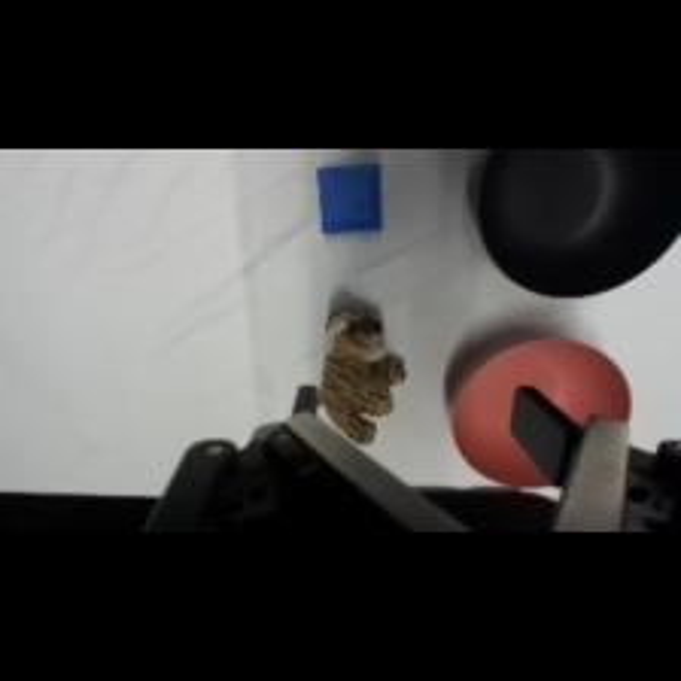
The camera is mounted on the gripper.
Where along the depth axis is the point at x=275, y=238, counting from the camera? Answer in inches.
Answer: approx. 15.3 inches
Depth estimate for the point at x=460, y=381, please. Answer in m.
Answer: approx. 0.393 metres
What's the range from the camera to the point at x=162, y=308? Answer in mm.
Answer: approx. 422 millimetres
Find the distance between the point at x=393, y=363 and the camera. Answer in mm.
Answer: approx. 411 millimetres
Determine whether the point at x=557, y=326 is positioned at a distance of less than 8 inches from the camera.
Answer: no
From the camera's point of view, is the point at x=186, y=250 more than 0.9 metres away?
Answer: no
